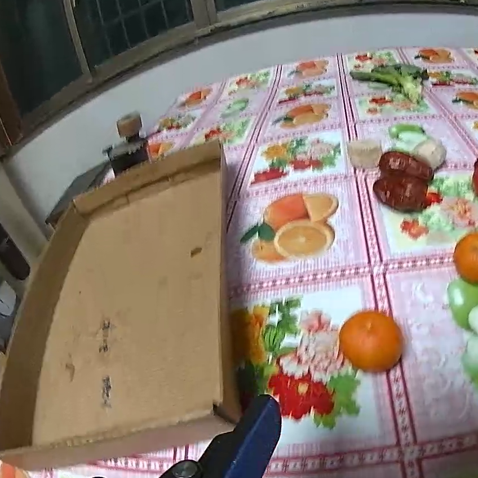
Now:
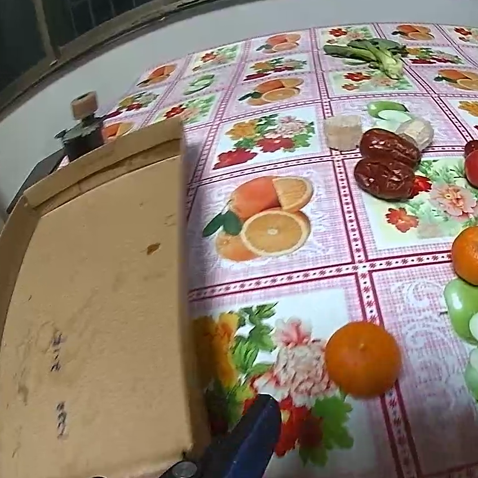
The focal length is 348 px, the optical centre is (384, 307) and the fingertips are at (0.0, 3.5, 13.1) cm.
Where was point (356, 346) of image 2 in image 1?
[365, 328]
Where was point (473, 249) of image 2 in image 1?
[471, 252]
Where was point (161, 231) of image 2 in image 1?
[203, 238]
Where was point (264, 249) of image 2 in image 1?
[294, 254]
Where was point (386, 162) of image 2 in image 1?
[401, 179]
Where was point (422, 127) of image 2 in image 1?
[434, 147]
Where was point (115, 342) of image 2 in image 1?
[157, 329]
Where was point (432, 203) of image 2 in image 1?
[441, 214]
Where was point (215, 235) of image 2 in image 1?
[251, 242]
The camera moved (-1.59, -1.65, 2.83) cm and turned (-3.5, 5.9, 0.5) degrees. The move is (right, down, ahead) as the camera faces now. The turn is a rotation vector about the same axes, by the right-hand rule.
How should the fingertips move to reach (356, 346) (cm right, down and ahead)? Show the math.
Same point in image 1: (365, 328)
Lens distortion: small
Corrected for the turn = (365, 328) rotated by (3.5, -5.9, -0.5) degrees = (329, 307)
Disparity in y = 307 - 346 = -39 px
Pixels from centre = 307 - 307 = 0 px
Depth = (focal length * move down - pixels from centre * move ahead) / disparity = (348 * (-1.65) - 0 * 2.83) / (-39) = (-574.2 - 0) / (-39) = -574.2 / (-39) = 14.7 cm
Right of the camera = (x - centre x) * depth / focal length = (356 - 384) * 14.7 / 348 = -1.2 cm
Down from the camera = (y - centre y) * depth / focal length = (346 - 307) * 14.7 / 348 = 1.6 cm
Offset = (right, down, depth) - fingertips = (-1.2, 1.6, 14.7) - (0.0, 3.5, 13.1) = (-1.2, -1.9, 1.6) cm
If I closed now, would that point be between the fingertips? no
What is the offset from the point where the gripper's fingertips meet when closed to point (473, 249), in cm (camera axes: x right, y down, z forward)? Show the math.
Same point in image 1: (471, 252)
Lens distortion: small
Corrected for the turn = (471, 252) rotated by (3.5, -5.9, -0.5) degrees = (434, 231)
Disparity in x = 434 - 473 = -39 px
Pixels from centre = 434 - 384 = 50 px
Depth = (focal length * move right - pixels from centre * move ahead) / disparity = (348 * (-1.59) - 50 * 2.83) / (-39) = (-553.32 - 141.5) / (-39) = -694.82 / (-39) = 17.8 cm
Right of the camera ≈ 4.7 cm
Down from the camera ≈ -3.0 cm
Offset = (right, down, depth) - fingertips = (4.7, -3.0, 17.8) - (0.0, 3.5, 13.1) = (4.7, -6.5, 4.7) cm
If I closed now, would that point be between the fingertips? no
